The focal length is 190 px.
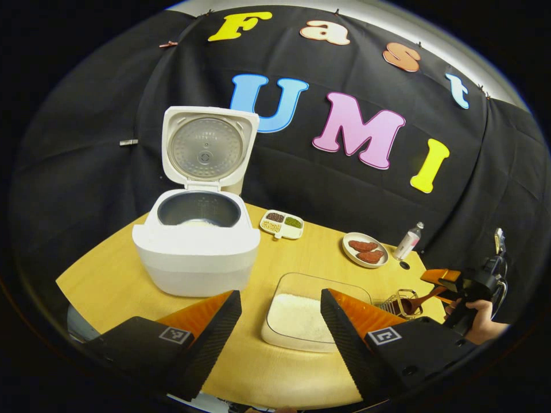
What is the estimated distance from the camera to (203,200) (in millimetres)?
514

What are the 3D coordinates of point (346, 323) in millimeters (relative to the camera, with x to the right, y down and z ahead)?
(44, 83, 86)

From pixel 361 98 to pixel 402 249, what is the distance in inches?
29.30

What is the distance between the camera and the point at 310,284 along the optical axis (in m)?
0.360

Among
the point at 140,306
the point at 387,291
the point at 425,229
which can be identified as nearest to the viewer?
the point at 140,306

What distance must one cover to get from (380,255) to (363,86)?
0.810 metres

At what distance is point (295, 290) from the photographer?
0.378 m

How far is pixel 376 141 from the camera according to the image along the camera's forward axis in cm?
65.3

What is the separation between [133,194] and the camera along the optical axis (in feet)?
2.688

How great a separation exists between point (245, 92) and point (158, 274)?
32.37 inches

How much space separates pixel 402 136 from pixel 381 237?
0.582 m

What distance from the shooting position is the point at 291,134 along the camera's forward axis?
28.27 inches

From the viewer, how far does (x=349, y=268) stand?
556 mm

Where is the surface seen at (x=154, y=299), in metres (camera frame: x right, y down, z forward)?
(-0.273, 0.234, 0.291)

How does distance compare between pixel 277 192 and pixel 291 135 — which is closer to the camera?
pixel 291 135

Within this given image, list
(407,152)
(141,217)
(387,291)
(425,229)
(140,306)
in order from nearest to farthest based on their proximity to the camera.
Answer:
(140,306) → (387,291) → (141,217) → (407,152) → (425,229)

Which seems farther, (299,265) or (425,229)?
(425,229)

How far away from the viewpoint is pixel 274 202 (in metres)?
0.862

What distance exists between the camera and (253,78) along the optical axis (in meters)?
0.619

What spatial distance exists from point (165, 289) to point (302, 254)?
43.1 centimetres

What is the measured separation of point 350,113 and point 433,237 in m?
0.914

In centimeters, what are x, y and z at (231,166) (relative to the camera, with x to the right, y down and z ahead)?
(-12.6, -13.0, 49.7)

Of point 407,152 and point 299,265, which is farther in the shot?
point 407,152
